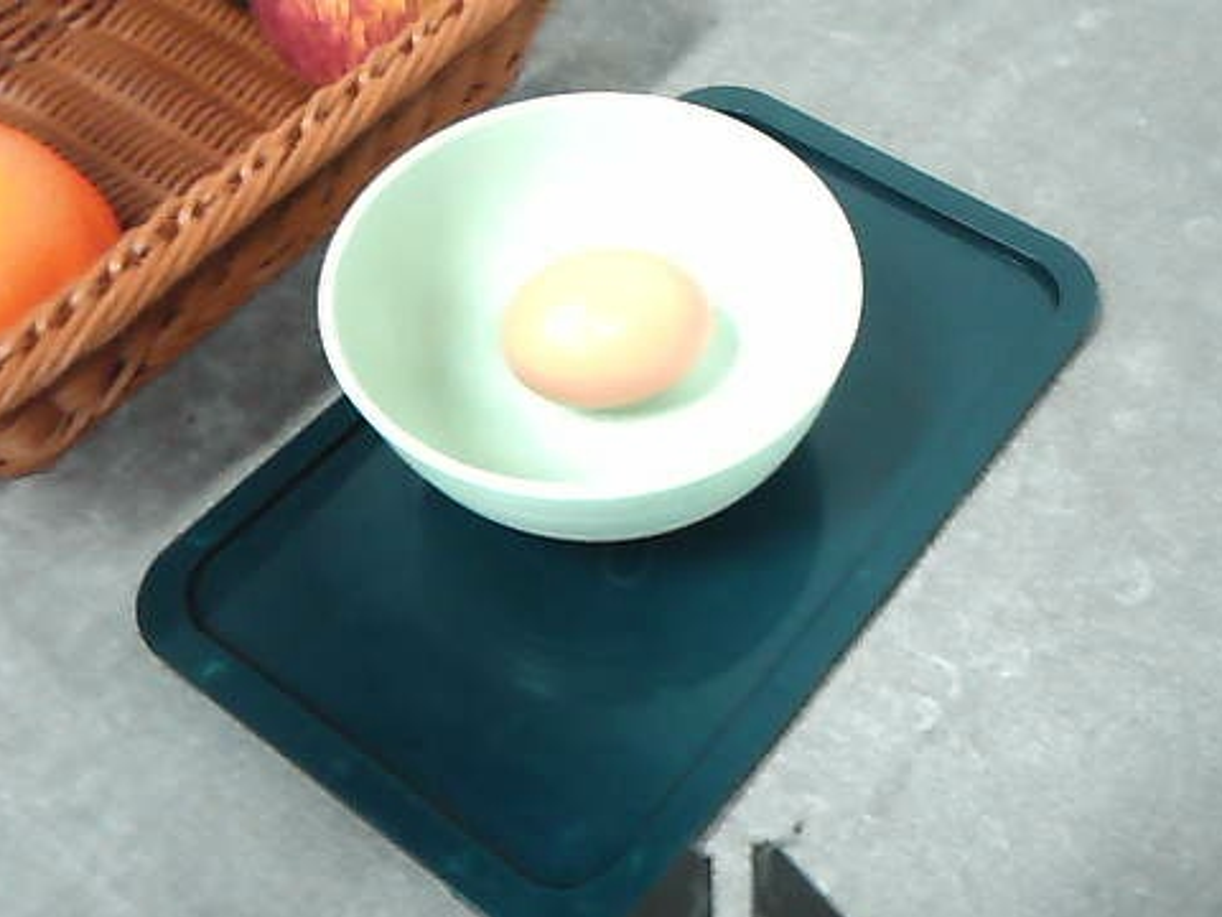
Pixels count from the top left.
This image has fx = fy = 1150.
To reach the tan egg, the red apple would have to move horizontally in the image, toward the right.
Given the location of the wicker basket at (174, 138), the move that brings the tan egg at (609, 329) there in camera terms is 15.2 cm to the left, 8.1 cm up and 7.4 cm forward.
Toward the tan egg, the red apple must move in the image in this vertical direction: down.
